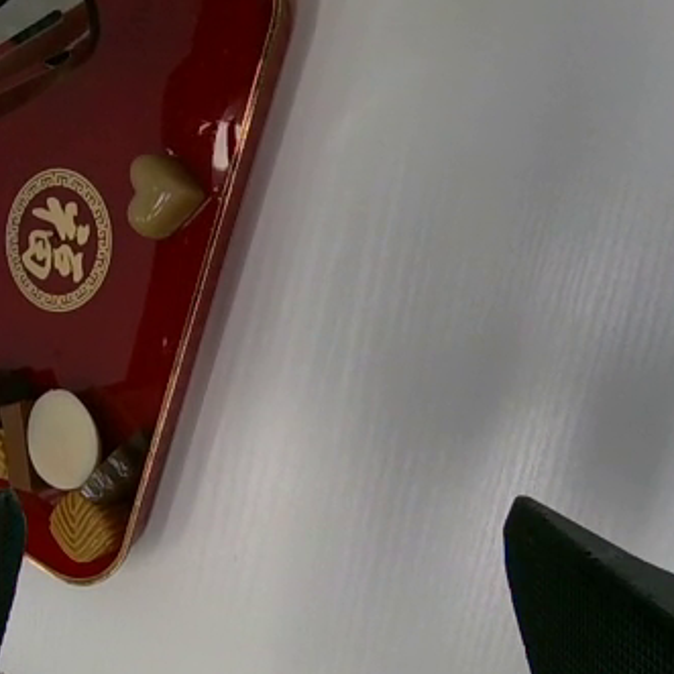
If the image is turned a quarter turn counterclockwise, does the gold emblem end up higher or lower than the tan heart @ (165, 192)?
lower
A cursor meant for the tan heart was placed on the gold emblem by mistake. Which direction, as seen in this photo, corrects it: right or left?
right
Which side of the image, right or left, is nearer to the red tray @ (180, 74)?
left
